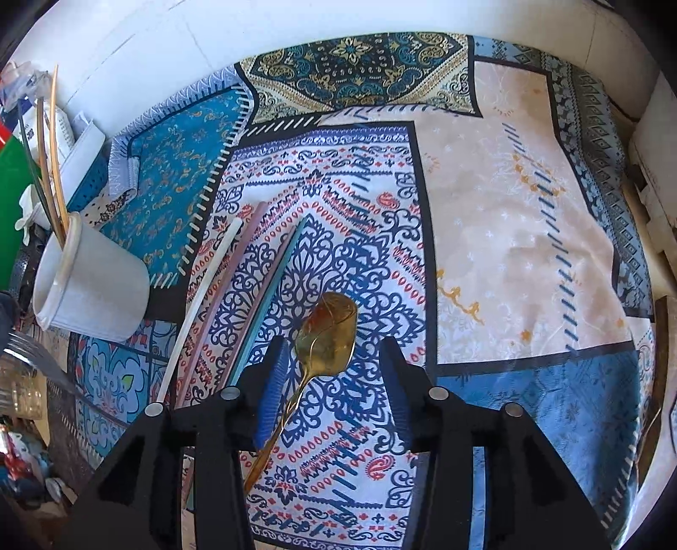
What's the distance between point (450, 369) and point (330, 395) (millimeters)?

68 mm

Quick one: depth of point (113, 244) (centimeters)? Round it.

16 cm

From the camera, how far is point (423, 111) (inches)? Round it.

7 in

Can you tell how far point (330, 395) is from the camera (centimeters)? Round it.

14 cm

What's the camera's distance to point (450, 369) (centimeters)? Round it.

13 cm

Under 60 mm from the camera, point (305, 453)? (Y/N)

N

